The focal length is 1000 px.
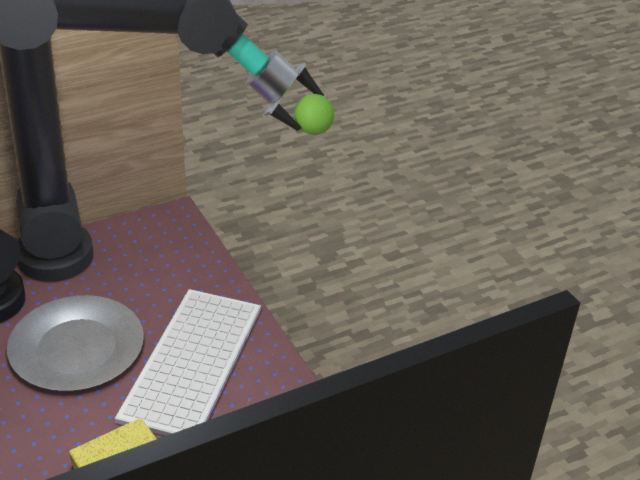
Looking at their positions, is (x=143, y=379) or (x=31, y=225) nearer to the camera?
(x=143, y=379)

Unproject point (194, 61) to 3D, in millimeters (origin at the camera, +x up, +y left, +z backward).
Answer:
(749, 527, -4202)

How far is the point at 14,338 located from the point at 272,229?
179.2cm

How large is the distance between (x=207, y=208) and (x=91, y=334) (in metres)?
1.81

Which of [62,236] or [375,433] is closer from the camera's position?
[375,433]

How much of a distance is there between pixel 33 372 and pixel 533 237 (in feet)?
7.15

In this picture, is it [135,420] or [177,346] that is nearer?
[135,420]

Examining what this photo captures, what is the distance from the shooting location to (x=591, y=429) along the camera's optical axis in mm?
2744

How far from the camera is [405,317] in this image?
120.31 inches

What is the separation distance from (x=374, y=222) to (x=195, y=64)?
124.4cm

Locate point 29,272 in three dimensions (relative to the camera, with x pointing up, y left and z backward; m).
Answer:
(-0.056, 0.501, -1.729)

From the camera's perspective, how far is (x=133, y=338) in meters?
1.62

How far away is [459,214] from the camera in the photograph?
11.369 feet

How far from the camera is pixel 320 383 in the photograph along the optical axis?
33.13 inches

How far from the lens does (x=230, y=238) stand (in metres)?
3.31

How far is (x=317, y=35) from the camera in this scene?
442.4 cm

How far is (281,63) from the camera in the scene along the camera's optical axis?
5.556ft
